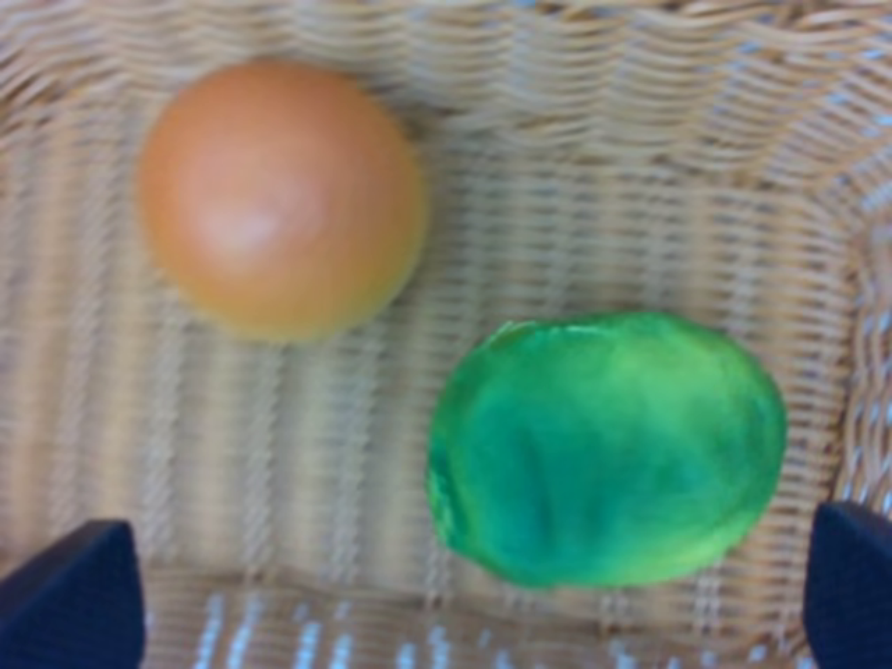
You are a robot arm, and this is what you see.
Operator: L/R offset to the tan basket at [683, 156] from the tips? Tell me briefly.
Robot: It comes to 5.9cm right.
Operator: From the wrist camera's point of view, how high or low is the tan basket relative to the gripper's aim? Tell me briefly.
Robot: Roughly 3.4cm up.
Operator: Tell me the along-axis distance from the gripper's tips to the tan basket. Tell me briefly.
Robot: Still 12.5cm.
